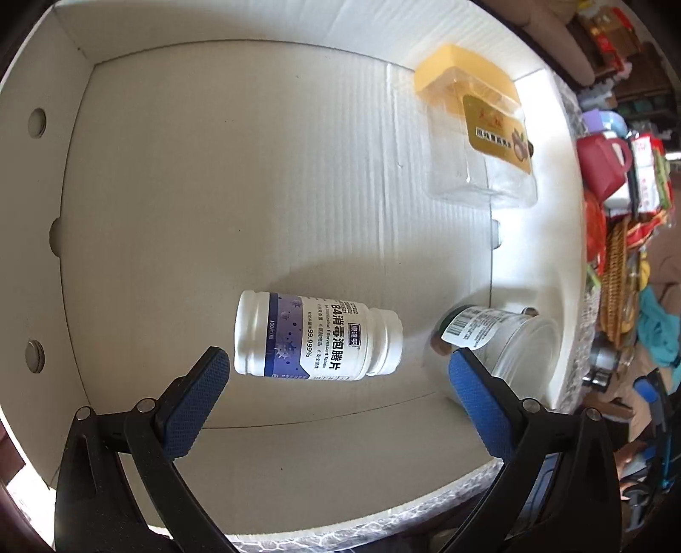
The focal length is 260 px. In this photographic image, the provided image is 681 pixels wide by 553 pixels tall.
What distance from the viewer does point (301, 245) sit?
159 millimetres

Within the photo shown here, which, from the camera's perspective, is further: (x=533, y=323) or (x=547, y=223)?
(x=547, y=223)

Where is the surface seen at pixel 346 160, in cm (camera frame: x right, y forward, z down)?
(0.5, 16.3, -7.5)

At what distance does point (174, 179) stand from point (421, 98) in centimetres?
19.5

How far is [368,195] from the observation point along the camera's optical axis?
0.17m

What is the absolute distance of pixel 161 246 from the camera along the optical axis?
13.0 cm

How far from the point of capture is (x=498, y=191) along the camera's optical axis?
142mm

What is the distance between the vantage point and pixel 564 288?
0.459 feet

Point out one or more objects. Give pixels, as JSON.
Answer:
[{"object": "clear tub", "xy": [476, 123]}, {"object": "white pill bottle", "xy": [317, 336]}, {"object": "clear jar", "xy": [507, 340]}, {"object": "white cardboard box", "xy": [272, 26]}]

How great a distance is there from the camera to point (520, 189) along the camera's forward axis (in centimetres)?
14.7

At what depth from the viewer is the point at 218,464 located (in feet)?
0.39

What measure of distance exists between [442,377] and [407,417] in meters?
0.04

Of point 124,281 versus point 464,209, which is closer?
point 124,281

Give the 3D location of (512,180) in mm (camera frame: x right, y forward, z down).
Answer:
(117, 141, -63)

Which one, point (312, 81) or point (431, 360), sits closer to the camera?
point (312, 81)

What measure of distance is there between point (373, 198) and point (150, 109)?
0.554ft

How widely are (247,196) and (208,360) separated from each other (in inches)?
3.85

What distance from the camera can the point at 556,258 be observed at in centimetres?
14.6
